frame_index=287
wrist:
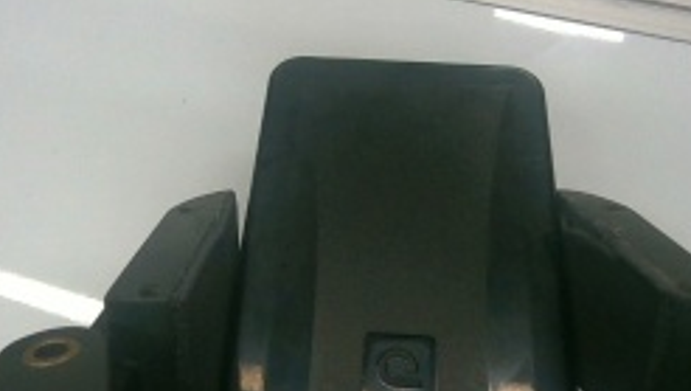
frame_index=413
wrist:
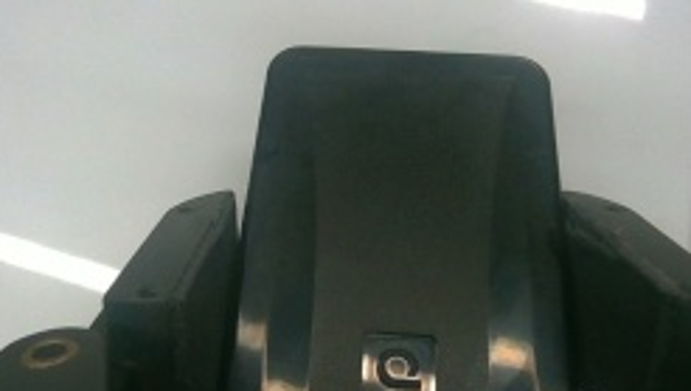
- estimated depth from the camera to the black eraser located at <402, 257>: 8.8 cm
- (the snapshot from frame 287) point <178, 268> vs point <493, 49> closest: point <178, 268>
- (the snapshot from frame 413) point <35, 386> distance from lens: 6.1 cm
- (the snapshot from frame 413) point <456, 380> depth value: 7.8 cm
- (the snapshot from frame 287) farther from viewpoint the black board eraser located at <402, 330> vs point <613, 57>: point <613, 57>
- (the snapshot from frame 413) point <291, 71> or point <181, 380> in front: point <181, 380>
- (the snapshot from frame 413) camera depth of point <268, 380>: 7.9 cm
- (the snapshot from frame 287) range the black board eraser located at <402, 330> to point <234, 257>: 2.9 cm
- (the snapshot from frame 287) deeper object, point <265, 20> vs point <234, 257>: point <265, 20>
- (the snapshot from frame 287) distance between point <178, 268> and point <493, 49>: 10.6 cm
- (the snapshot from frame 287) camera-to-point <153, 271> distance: 7.5 cm
